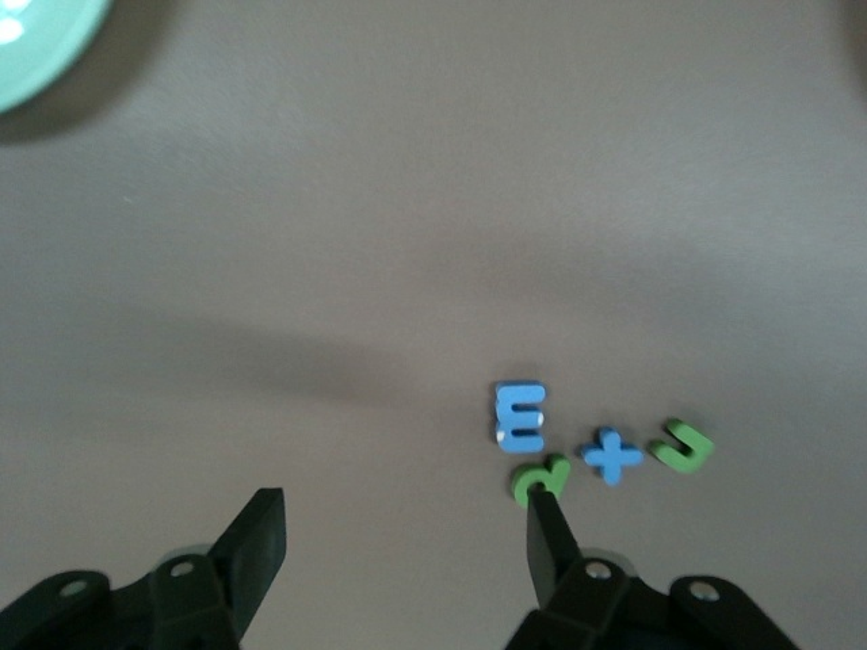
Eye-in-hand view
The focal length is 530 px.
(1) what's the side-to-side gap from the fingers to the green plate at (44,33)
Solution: 15 cm left, more or less.
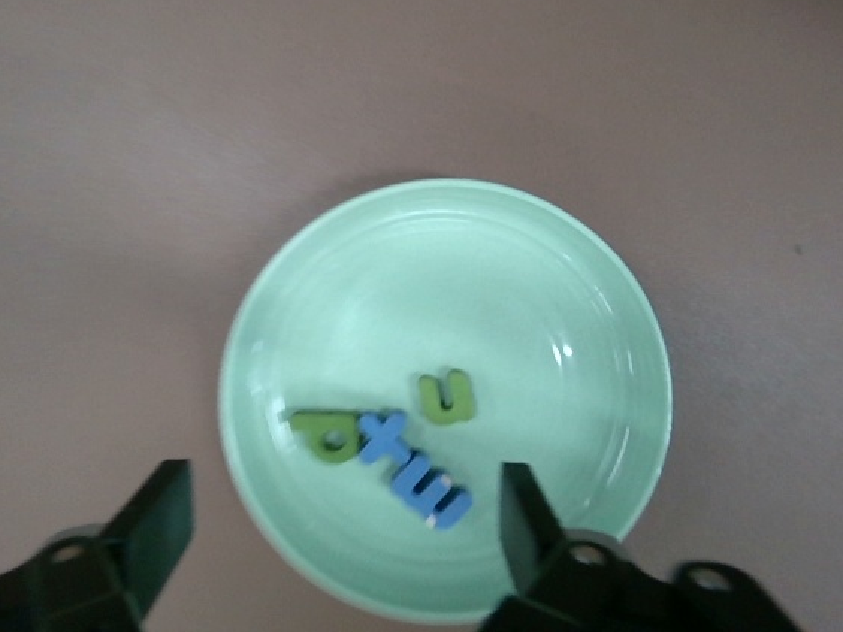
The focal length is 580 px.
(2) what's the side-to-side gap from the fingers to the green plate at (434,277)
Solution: 4 cm right, more or less.
